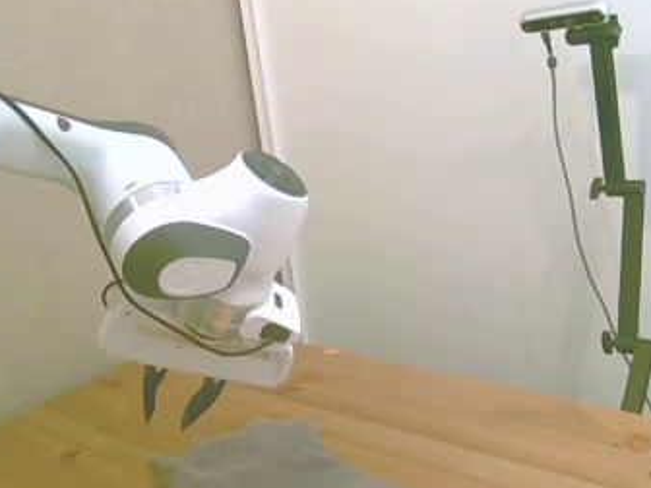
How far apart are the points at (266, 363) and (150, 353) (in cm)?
12.0
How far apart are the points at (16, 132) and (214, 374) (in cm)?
32.8
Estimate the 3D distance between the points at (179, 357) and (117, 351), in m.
0.06
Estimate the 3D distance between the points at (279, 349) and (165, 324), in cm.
11.9
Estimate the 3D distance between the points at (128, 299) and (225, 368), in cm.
12.9
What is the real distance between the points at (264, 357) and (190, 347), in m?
0.08
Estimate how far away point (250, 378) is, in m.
0.81
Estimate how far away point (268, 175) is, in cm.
66.6
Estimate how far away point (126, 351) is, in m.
0.77
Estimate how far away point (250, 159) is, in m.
0.67
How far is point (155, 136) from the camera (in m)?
0.71
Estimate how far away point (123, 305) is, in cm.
74.2
